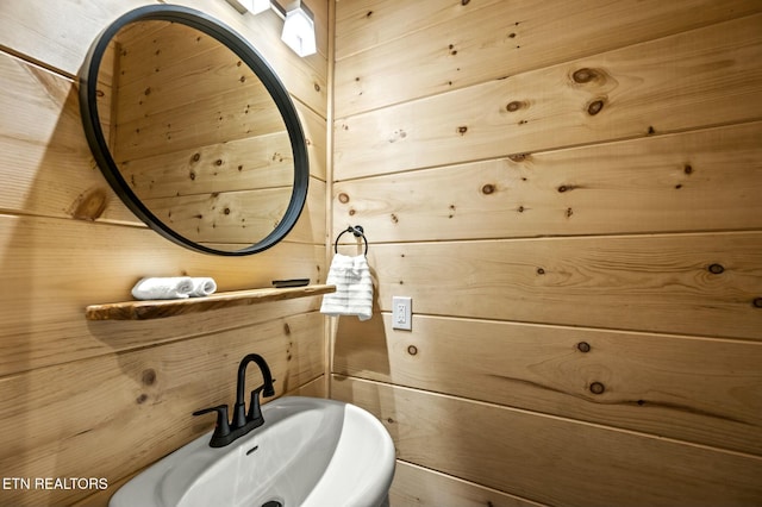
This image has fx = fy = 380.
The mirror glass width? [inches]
My estimate is 25.1 inches.
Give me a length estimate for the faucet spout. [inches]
6.8 inches or so.
